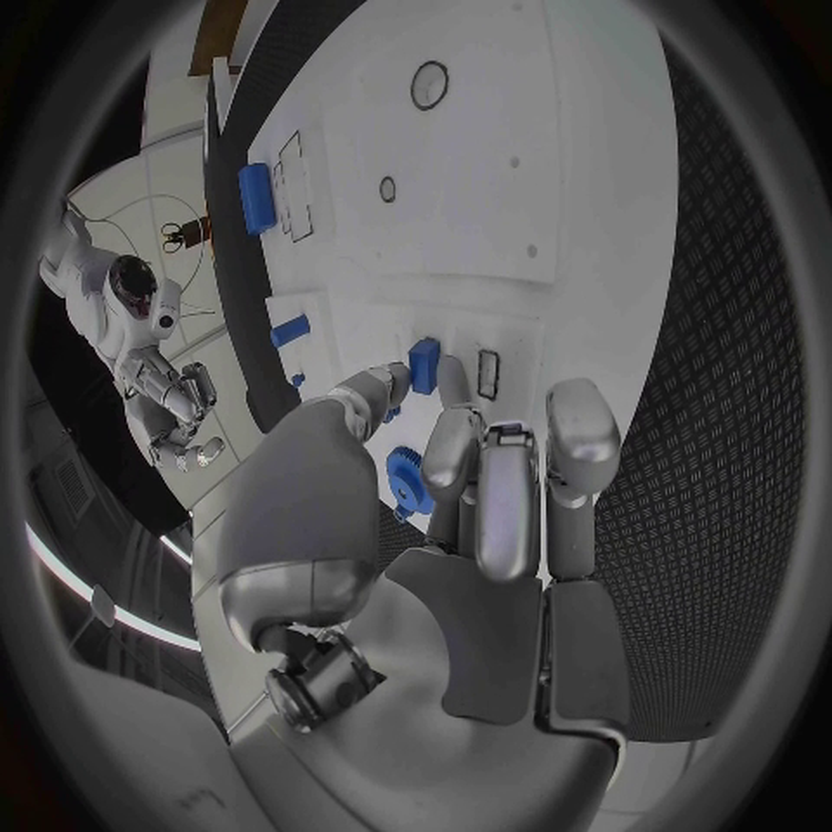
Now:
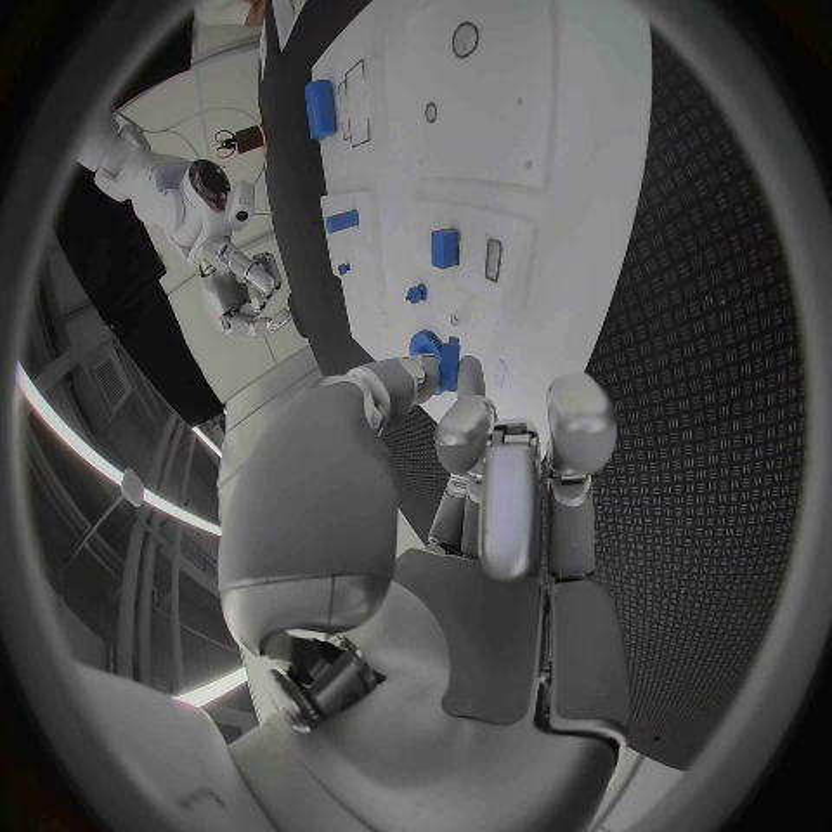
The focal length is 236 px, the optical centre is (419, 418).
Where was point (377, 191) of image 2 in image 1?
[327, 292]
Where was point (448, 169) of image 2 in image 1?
[417, 262]
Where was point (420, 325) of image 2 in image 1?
[395, 442]
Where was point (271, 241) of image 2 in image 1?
[221, 342]
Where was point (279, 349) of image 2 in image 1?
[242, 448]
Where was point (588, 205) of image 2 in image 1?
[610, 297]
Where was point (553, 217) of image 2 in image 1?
[566, 316]
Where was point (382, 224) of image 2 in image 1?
[337, 331]
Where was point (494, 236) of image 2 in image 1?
[488, 346]
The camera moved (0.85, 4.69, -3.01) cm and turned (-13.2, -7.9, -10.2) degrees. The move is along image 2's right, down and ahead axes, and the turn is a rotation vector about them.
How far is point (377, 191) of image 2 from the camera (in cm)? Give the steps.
Same point in image 1: (327, 292)
Lens distortion: too large to triangulate
Depth ≈ 19.7 cm
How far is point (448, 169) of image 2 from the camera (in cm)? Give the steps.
Same point in image 1: (417, 262)
Lens distortion: too large to triangulate
Depth ≈ 12.6 cm
